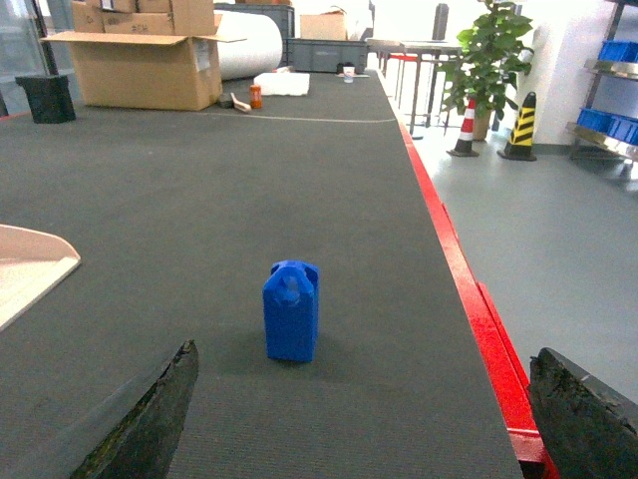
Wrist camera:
[request] How far from the camera would you say the surface at (x=267, y=81) is?
[reply] 1.82 meters.
[request] How far from the camera would you say the surface at (x=28, y=188) is?
[reply] 0.78 meters.
[request] How far from the camera would you say the surface at (x=553, y=447) is?
[reply] 0.09 meters.
[request] How far from the camera would you say the surface at (x=252, y=286) is?
[reply] 0.50 meters.
[request] How far from the camera would you say the surface at (x=244, y=111) is?
[reply] 1.47 meters.
[request] How far from the camera would you say the surface at (x=78, y=44) is?
[reply] 1.41 meters.
[request] Check whether the distance from the camera to the surface at (x=79, y=24) exceeds 3 meters.
[reply] No.
